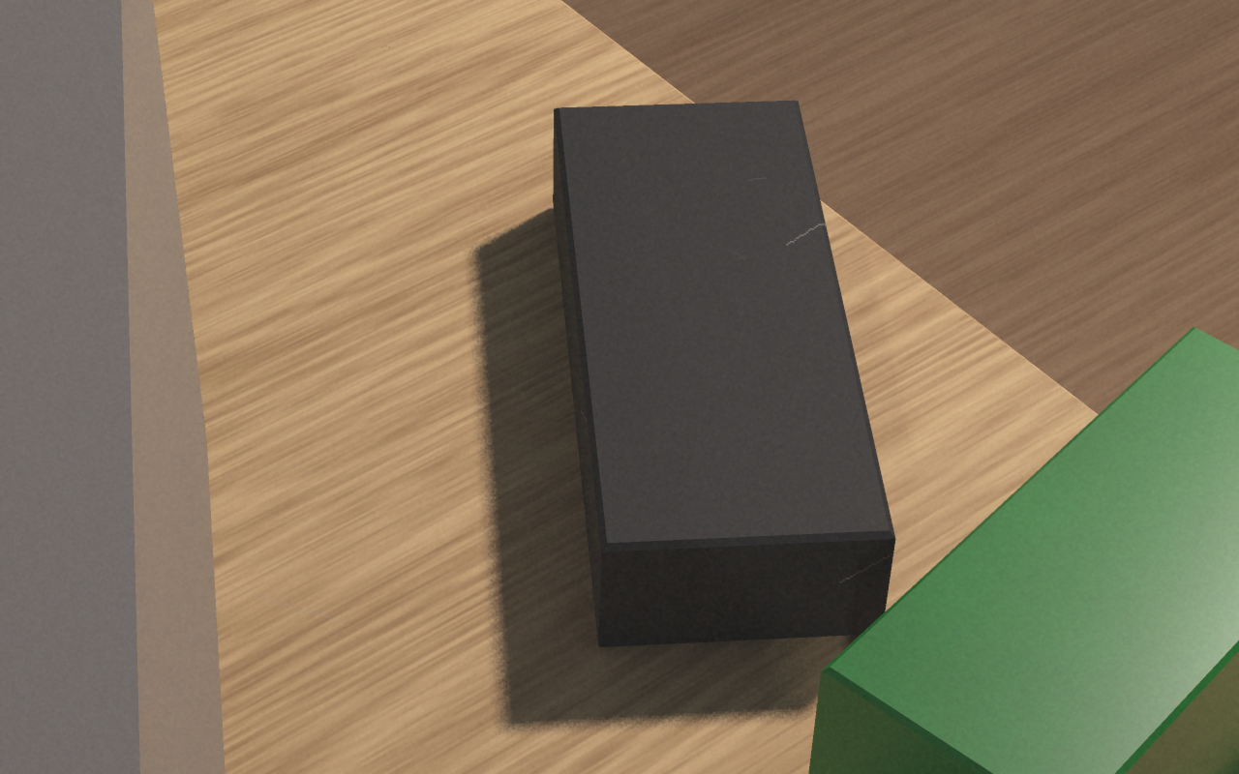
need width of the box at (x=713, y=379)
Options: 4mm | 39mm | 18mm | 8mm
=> 39mm
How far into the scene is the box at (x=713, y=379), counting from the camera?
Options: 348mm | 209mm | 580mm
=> 348mm
